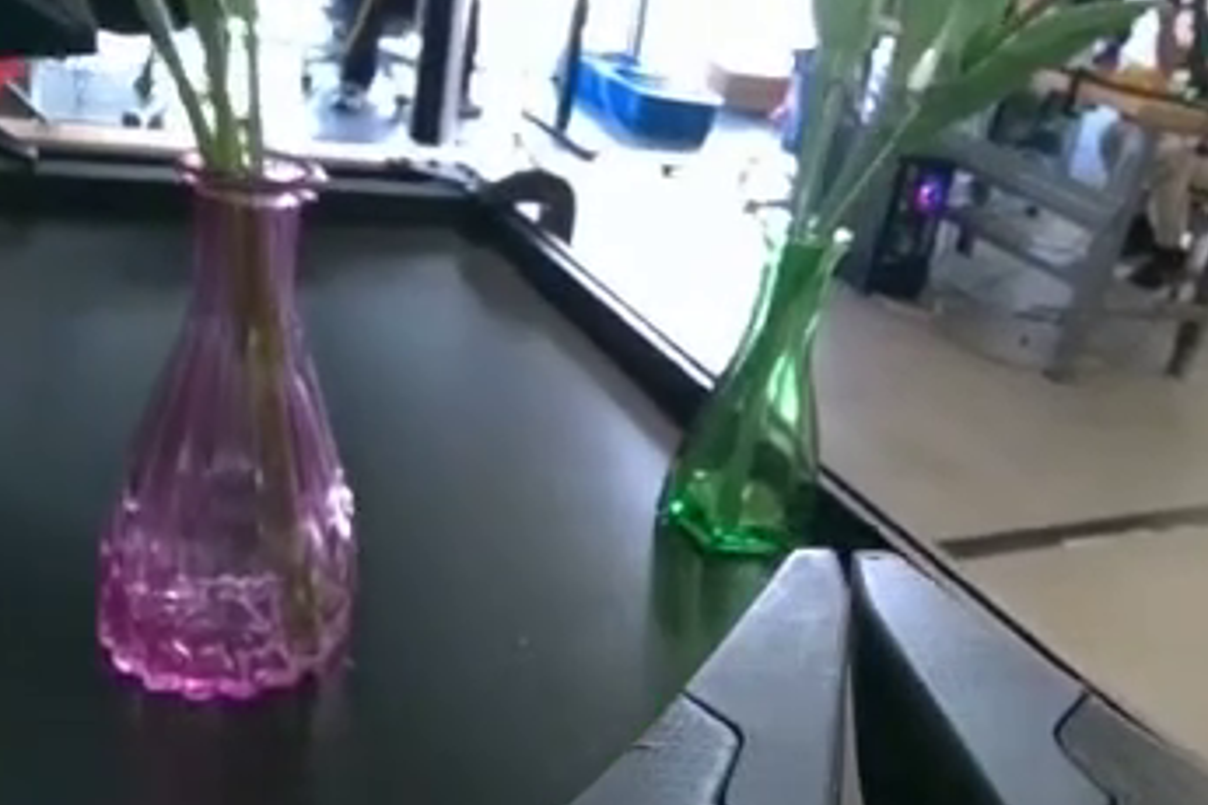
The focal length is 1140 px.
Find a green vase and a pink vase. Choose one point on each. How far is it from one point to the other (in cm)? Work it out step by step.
Green vase: at (747, 463), depth ≈ 43.8 cm
Pink vase: at (225, 551), depth ≈ 30.5 cm
Offset in the image plane ≈ 14.0 cm
Depth offset = 43.8 − 30.5 = 13.3 cm
Distance = √(offset in the image plane² + depth offset²) = √(14.0² + 13.3²) = 19.3 cm
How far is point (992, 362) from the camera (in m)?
3.375
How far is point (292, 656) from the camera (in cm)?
32.0
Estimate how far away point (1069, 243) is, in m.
3.447
